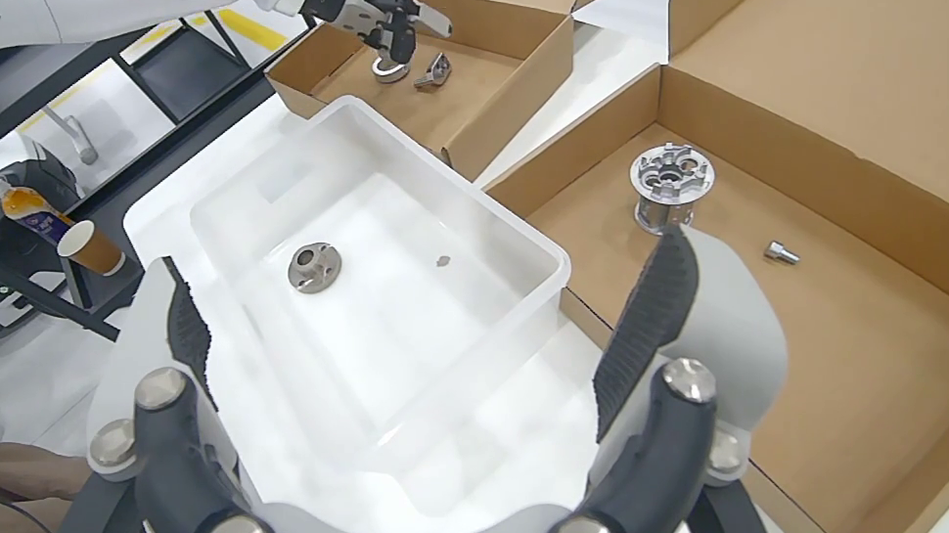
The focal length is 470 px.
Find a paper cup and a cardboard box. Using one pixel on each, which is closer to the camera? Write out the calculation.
Paper cup: at (82, 244), depth ≈ 83.8 cm
Cardboard box: at (870, 71), depth ≈ 33.3 cm
Comparison: 33.3 < 83.8
Answer: cardboard box
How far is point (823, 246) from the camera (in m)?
0.343
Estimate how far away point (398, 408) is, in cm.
36.6
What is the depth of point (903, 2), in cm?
34.5
